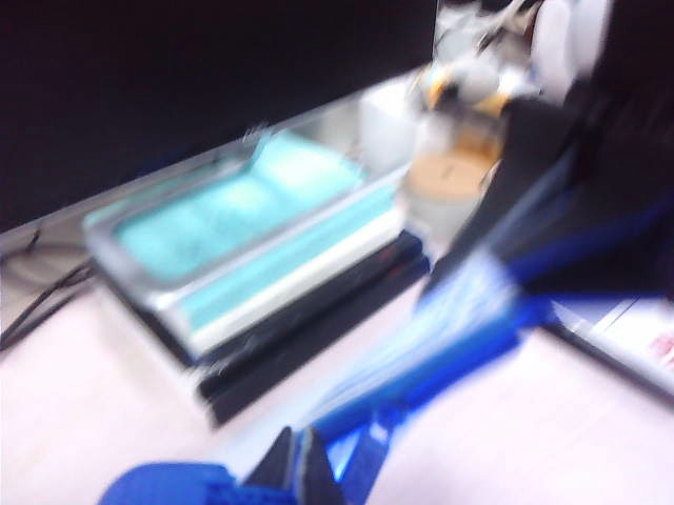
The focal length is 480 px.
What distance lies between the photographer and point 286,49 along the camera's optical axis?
15.60 inches

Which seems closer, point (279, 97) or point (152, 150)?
point (152, 150)

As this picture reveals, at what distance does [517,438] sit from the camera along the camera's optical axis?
1.269 ft

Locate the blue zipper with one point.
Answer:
(442, 352)

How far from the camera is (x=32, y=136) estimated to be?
0.942 ft

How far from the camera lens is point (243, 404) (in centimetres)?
40.1

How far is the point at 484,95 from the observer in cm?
60.4

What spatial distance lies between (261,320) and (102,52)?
0.232 m

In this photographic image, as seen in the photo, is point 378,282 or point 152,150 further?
point 378,282

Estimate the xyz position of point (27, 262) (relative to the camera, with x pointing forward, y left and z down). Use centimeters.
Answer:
(46.3, 30.7, 0.8)

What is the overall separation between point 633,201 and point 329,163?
422mm

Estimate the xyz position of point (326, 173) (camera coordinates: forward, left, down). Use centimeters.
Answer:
(51.5, 2.0, -8.7)

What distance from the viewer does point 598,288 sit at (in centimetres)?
15.4

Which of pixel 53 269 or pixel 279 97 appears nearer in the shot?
pixel 279 97

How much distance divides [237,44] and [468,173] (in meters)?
0.302

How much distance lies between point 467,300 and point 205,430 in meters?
0.323

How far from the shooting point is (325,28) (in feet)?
1.364

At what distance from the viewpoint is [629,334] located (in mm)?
444
